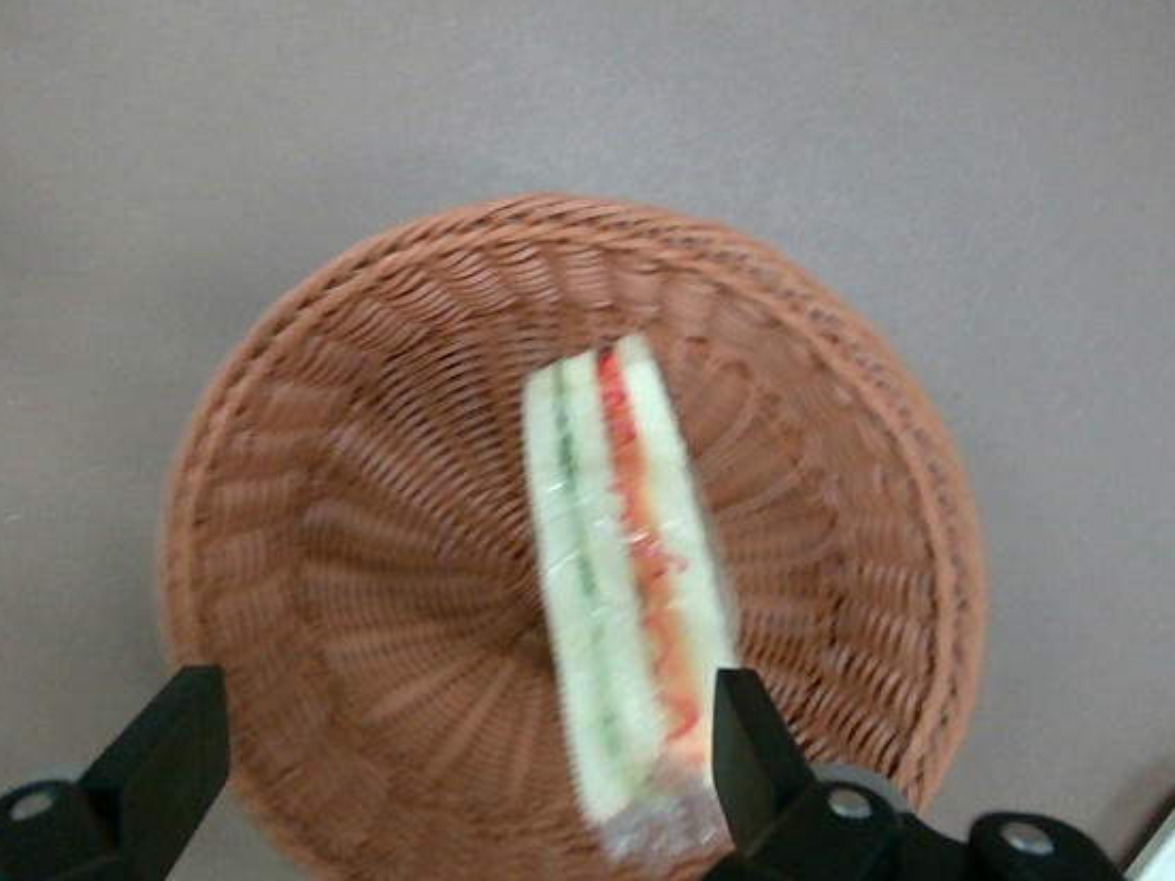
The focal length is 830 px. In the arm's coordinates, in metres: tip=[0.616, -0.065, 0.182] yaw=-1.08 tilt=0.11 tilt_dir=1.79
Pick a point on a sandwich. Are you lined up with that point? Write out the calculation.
Sandwich: at (622, 575)
Where the gripper would land: (531, 538)
Gap right in the picture: about 0.028 m
Gap up in the picture: about -0.006 m
Picture right, in the arm's axes = (cos(yaw), sin(yaw)) = (cos(-1.08), sin(-1.08)) = (0.471, -0.882)
Picture up, in the arm's axes = (-sin(yaw), cos(yaw)) = (0.882, 0.471)
Move = gap right * picture right + gap up * picture up = 0.028 * (0.471, -0.882) + (-0.006) * (0.882, 0.471) = (0.008, -0.028) m
New position = tip + move = (0.616, -0.065) + (0.008, -0.028) = (0.624, -0.093) m
Length of the move = sqrt(0.008^2 + (-0.028)^2) = 0.029 m
Lined up (within 0.02 m)? 0.029 >= 0.02, so no
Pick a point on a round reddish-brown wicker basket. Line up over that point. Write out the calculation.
Round reddish-brown wicker basket: at (384, 533)
Where the gripper would land: (531, 538)
Gap right in the picture: about -0.068 m
Gap up in the picture: about -0.018 m
Picture right, in the arm's axes = (cos(yaw), sin(yaw)) = (cos(-1.08), sin(-1.08)) = (0.471, -0.882)
Picture up, in the arm's axes = (-sin(yaw), cos(yaw)) = (0.882, 0.471)
Move = gap right * picture right + gap up * picture up = -0.068 * (0.471, -0.882) + (-0.018) * (0.882, 0.471) = (-0.048, 0.051) m
New position = tip + move = (0.616, -0.065) + (-0.048, 0.051) = (0.568, -0.014) m
Length of the move = sqrt((-0.048)^2 + 0.051^2) = 0.070 m
Already lined up (within 0.02 m)? 0.070 >= 0.02, so no
